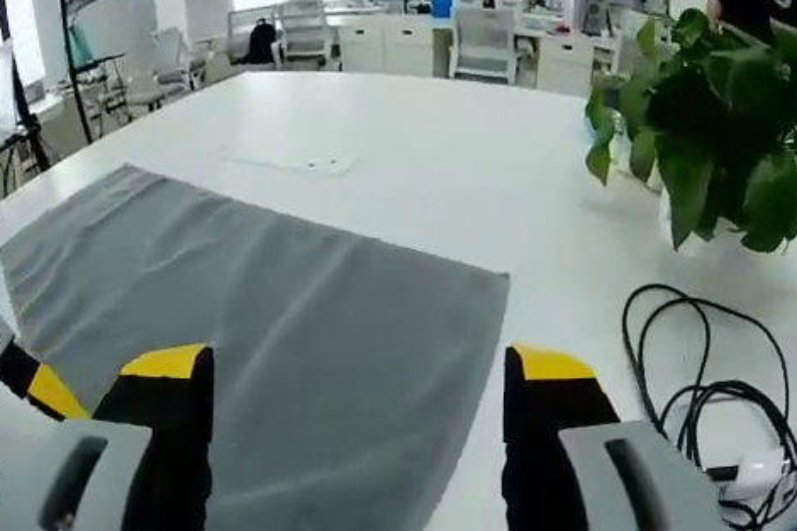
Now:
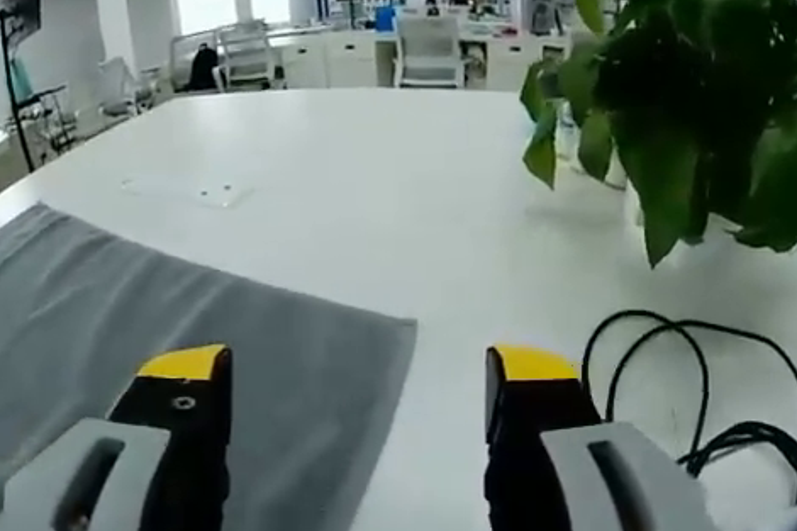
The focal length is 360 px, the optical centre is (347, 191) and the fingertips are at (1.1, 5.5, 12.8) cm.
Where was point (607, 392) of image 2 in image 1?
[638, 338]
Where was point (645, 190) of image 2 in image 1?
[675, 195]
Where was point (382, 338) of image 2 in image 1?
[483, 286]
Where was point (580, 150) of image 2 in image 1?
[631, 158]
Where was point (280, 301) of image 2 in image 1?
[402, 256]
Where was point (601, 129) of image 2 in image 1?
[647, 144]
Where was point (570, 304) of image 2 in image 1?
[614, 274]
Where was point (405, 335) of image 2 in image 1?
[500, 284]
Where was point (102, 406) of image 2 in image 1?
[249, 346]
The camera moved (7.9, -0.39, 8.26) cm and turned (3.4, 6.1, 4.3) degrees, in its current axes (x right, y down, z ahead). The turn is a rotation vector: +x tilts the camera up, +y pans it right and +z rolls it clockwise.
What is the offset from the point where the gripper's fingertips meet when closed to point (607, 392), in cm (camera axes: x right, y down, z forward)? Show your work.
In image 1: (638, 338)
Lens distortion: too large to triangulate
Depth by eye: about 16.0 cm
Right of the camera: about 17.0 cm
Down from the camera: about 13.2 cm
Offset = (right, down, depth) - fingertips = (17.0, 13.2, 16.0) - (1.1, 5.5, 12.8) = (15.9, 7.7, 3.2) cm
Between the fingers? no
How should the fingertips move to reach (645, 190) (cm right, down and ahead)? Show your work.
In image 1: (675, 195)
Lens distortion: too large to triangulate
Depth by eye: about 18.1 cm
Right of the camera: about 20.1 cm
Down from the camera: about 0.0 cm
Offset = (right, down, depth) - fingertips = (20.1, 0.0, 18.1) - (1.1, 5.5, 12.8) = (19.0, -5.5, 5.3) cm
Between the fingers? no
